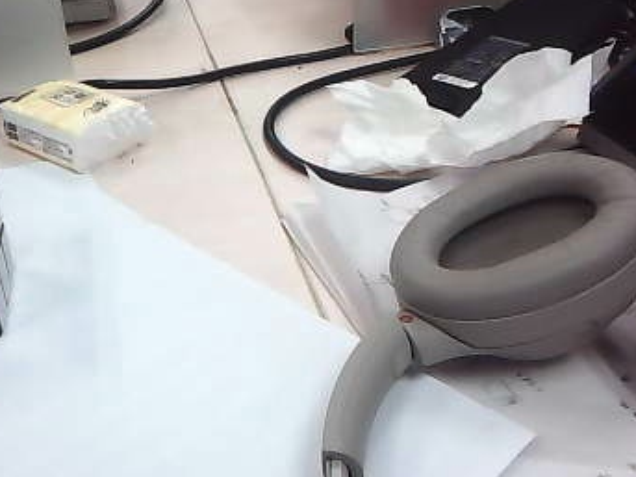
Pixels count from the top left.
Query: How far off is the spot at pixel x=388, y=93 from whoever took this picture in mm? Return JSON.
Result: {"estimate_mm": 489}
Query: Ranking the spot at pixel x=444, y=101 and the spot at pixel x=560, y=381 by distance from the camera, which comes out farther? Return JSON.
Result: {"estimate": "spot at pixel x=444, y=101"}
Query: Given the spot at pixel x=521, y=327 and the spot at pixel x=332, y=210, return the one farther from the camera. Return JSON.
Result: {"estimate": "spot at pixel x=332, y=210"}
